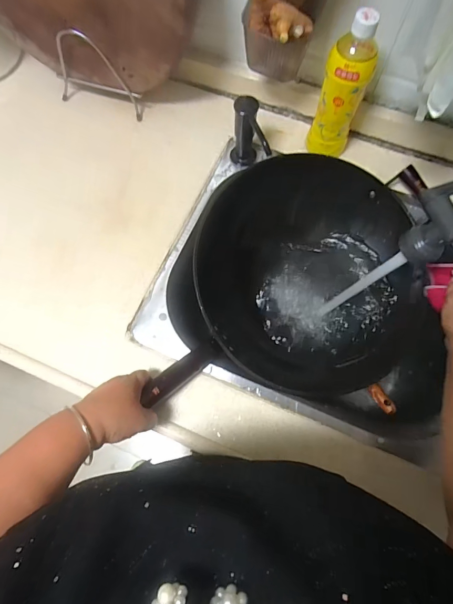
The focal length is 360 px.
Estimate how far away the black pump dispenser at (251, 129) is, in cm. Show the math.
Edges: (236, 98), (253, 163)
Actual size: about 10.9 cm
Size in pixels = sqrt((253 - 236)^2 + (163 - 98)^2) = 67 px
Distance = focal length * actual size / size in pixels = 360 * 10.9 / 67 = 58.6 cm
